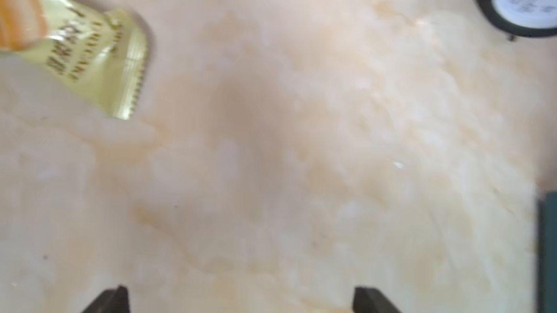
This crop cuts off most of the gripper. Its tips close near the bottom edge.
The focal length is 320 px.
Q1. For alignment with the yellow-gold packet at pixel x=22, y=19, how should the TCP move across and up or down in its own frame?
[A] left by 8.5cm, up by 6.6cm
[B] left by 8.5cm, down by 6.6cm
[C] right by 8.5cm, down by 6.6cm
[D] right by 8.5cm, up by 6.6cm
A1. A

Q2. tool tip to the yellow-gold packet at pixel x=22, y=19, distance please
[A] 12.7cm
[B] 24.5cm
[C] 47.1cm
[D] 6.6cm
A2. A

